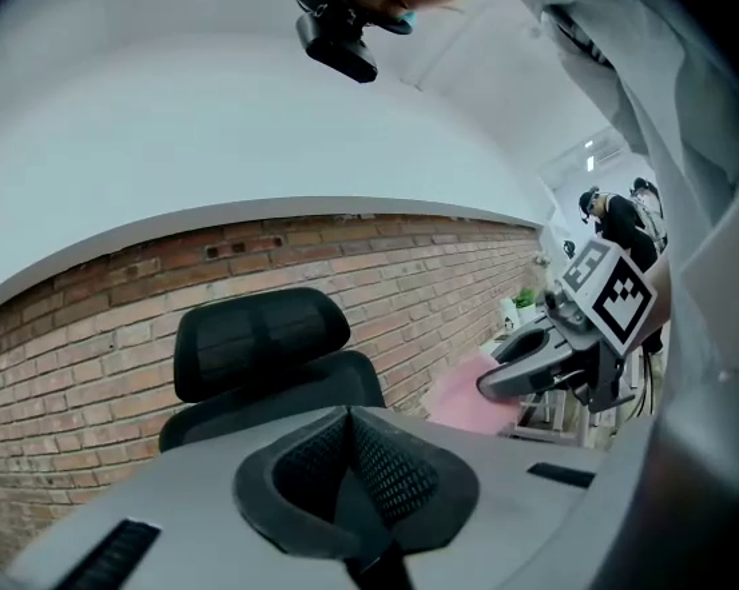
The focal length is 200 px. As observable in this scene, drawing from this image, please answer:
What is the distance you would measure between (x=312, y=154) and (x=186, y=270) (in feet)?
1.964

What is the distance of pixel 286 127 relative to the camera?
1.988ft

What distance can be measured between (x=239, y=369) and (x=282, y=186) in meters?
0.553

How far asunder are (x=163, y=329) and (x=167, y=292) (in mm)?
113

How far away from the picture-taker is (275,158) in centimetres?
57.0

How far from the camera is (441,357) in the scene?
1024 mm

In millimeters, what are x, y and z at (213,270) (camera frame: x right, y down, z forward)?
(-503, -86, 539)

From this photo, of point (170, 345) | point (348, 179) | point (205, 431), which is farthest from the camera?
point (348, 179)

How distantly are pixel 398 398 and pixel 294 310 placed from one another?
65.2cm

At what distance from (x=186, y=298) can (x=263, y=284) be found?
0.255 meters

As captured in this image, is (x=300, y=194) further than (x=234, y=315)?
Yes

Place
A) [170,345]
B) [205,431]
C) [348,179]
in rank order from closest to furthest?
[205,431] → [170,345] → [348,179]

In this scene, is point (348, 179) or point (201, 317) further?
point (348, 179)

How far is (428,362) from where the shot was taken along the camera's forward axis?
0.965 metres

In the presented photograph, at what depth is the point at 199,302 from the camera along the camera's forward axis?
49.5cm

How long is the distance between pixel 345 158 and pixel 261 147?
318mm

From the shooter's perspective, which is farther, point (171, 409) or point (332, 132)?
point (332, 132)

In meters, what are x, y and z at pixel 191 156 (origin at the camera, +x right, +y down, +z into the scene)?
(-0.544, -0.452, 0.421)

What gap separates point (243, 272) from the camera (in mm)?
592

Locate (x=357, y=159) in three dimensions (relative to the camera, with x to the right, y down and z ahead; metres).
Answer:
(-0.039, -0.554, 0.736)

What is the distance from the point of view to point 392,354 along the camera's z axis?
852 mm

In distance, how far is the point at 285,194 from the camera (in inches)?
22.37

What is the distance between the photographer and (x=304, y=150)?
0.628 metres
